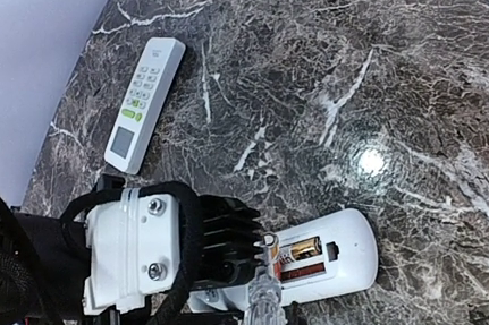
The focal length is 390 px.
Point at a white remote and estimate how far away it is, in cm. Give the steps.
Pixel: (132, 133)
Opposite edges: (118, 169), (167, 38)
Size in pixels = sqrt((167 - 118)^2 + (169 - 38)^2) = 140 px
True size ≈ 13.6 cm
Distance = focal length * true size / size in pixels = 390 * 13.6 / 140 = 37.9 cm
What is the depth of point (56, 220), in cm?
18.4
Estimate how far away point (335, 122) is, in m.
0.24
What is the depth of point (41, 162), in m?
0.55
